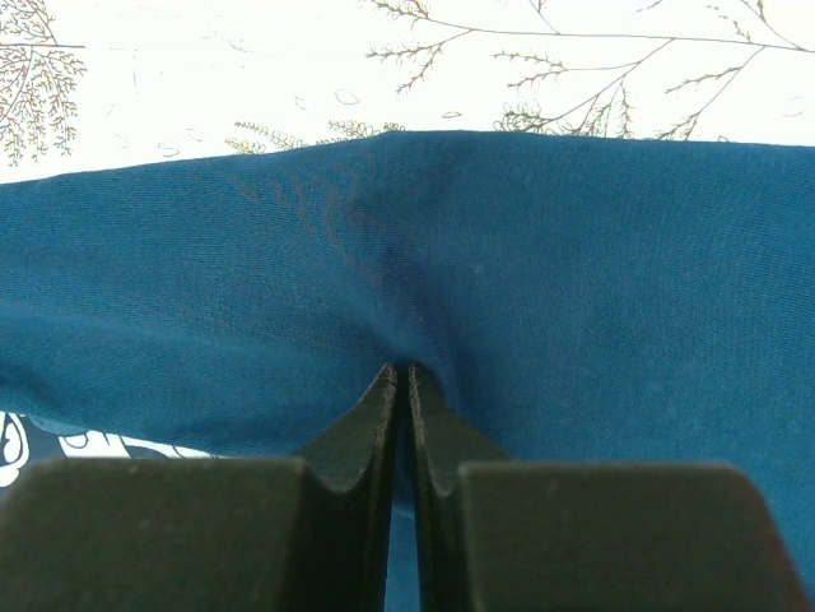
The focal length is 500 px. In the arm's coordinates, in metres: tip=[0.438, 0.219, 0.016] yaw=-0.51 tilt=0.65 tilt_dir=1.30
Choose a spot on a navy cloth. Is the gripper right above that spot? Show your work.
Navy cloth: at (604, 298)
Where the gripper would land: (403, 375)
Gap right in the image ≈ 0.055 m
Gap up in the image ≈ 0.025 m
Image right, in the arm's axes = (cos(yaw), sin(yaw)) = (cos(-0.51), sin(-0.51)) = (0.873, -0.488)
Image up, in the arm's axes = (-sin(yaw), cos(yaw)) = (0.488, 0.873)
Move = gap right * image right + gap up * image up = 0.055 * (0.873, -0.488) + 0.025 * (0.488, 0.873) = (0.060, -0.005) m
New position = tip + move = (0.438, 0.219) + (0.060, -0.005) = (0.498, 0.214) m
Length of the move = sqrt(0.060^2 + (-0.005)^2) = 0.060 m
Lined up (within 0.02 m)? 0.060 >= 0.02, so no
